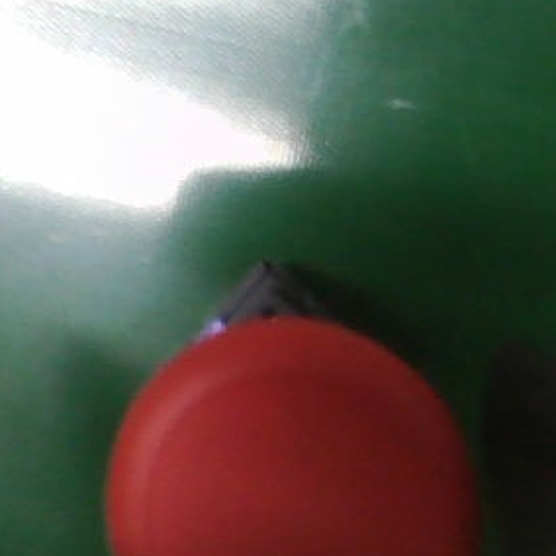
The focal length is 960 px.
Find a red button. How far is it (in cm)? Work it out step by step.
Location: (292, 500)
Endpoints: (108, 490), (474, 490)
Size in pixels = 474 − 108 = 366 px
True size ≈ 3.8 cm
Distance from the camera = focal length × true size / size in pixels = 960 × 3.8 / 366 = 10.0 cm
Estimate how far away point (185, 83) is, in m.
0.17
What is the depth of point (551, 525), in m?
0.10
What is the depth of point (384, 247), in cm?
16.6
